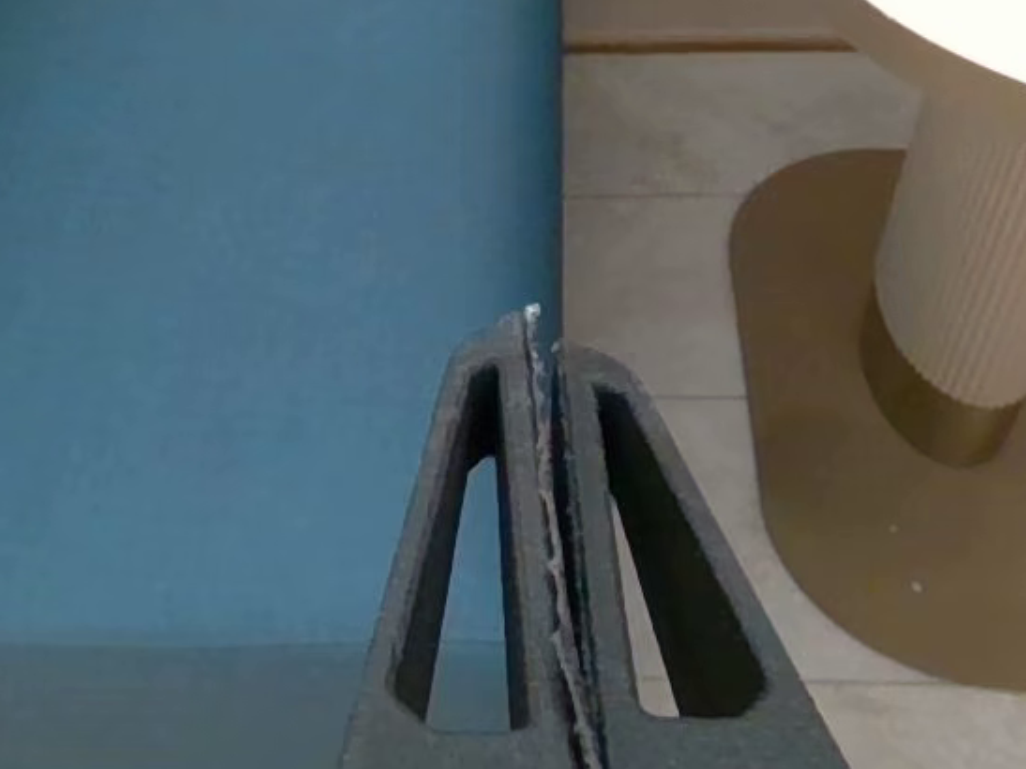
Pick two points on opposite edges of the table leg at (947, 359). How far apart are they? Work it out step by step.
Physical size ≈ 48.3 cm
Edge pixels: (910, 151), (1007, 686)
Size in the image = √((1007 − 910)² + (686 − 151)²) = 544 px
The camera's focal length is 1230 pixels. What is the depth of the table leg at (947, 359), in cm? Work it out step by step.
Depth = focal length × physical size / size in the image = 1230 × 48.3 / 544 = 109.2 cm
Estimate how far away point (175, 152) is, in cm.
82.7
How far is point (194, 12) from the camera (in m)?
0.947
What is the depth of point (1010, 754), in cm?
101.7
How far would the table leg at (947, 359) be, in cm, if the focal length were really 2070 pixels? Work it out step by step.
Depth = focal length × physical size / size in the image = 2070 × 48.3 / 544 = 183.8 cm
